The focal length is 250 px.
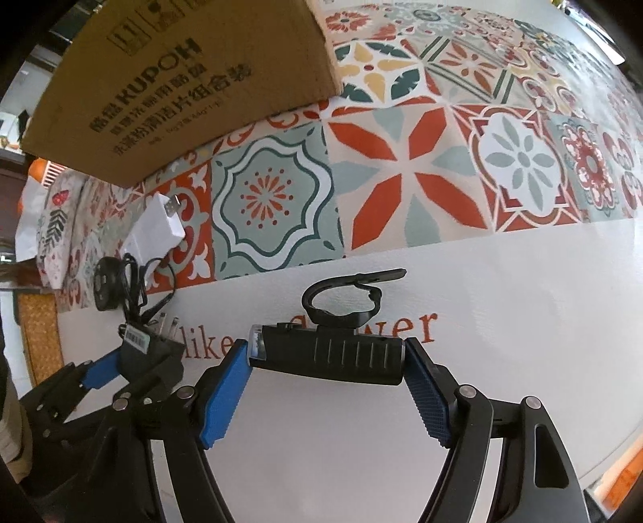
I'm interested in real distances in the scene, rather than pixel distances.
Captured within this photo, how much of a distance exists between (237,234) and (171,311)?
86mm

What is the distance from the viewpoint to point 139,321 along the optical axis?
0.14 meters

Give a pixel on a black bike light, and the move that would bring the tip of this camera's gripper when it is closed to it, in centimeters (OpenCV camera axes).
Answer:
[333, 354], offset (0.2, -0.4, -2.9)

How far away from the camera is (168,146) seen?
0.493 ft

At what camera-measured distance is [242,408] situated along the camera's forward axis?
0.15m

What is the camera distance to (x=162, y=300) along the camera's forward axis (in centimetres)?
16.1

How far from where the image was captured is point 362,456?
133 mm

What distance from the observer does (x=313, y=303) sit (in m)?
0.14

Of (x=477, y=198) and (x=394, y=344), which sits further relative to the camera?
(x=477, y=198)

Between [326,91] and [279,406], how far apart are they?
0.21 meters

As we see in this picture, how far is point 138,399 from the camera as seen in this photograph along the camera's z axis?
0.281 feet

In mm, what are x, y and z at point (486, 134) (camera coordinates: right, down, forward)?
(109, -96, 121)

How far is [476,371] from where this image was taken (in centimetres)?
12.0

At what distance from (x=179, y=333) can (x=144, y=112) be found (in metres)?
0.17

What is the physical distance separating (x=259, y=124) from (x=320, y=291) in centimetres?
13.4

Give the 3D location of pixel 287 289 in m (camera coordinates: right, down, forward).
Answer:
(-0.022, 0.007, 0.148)

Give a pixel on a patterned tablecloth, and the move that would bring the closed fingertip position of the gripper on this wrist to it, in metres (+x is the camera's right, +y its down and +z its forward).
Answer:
(402, 168), offset (0.045, -0.102, 0.005)

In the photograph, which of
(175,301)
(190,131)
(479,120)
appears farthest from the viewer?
(175,301)

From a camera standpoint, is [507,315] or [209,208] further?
[209,208]
